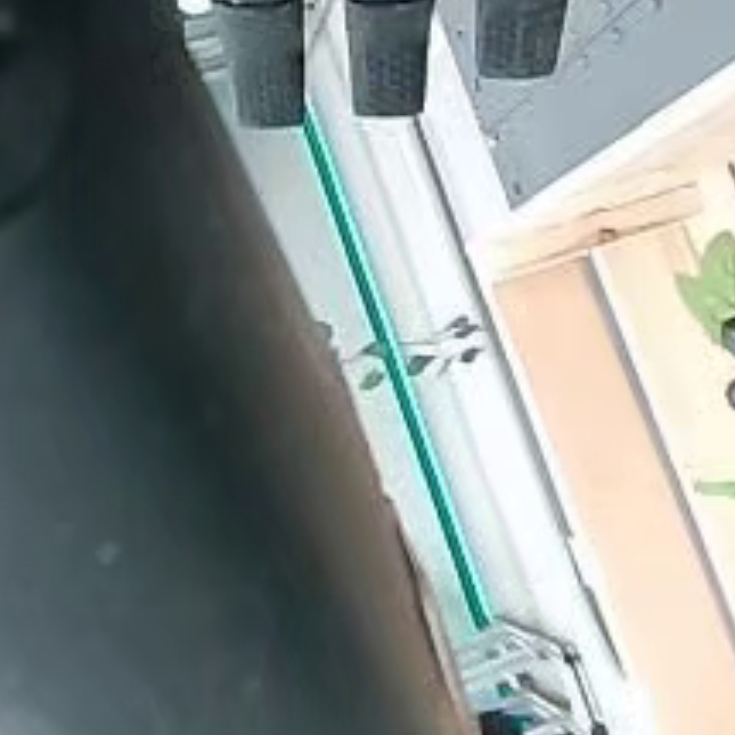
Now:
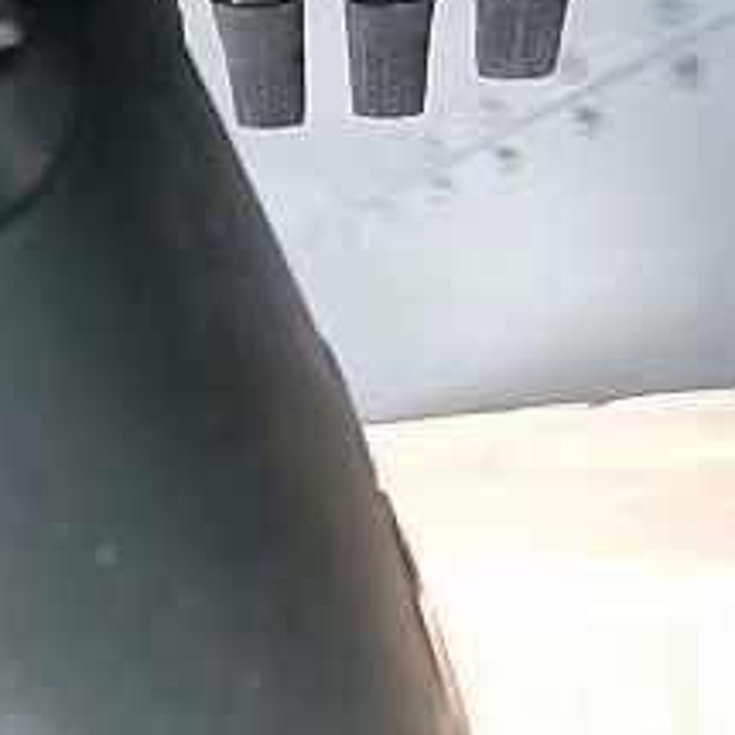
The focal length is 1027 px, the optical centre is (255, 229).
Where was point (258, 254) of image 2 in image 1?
on the gripper
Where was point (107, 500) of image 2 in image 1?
on the gripper
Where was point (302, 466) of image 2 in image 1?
on the gripper
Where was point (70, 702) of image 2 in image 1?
on the gripper
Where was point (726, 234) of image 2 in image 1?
out of view
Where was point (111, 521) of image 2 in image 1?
on the gripper
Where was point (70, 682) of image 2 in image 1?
on the gripper
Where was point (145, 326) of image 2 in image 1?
on the gripper
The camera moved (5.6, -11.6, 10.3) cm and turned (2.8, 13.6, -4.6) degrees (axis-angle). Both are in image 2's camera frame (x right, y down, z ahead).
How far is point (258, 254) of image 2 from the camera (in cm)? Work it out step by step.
Match in image 1: it moves with the camera, so can't triangulate
Depth ≈ 7.3 cm
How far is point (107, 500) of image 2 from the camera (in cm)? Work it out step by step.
Match in image 1: it moves with the camera, so can't triangulate
Depth ≈ 6.6 cm
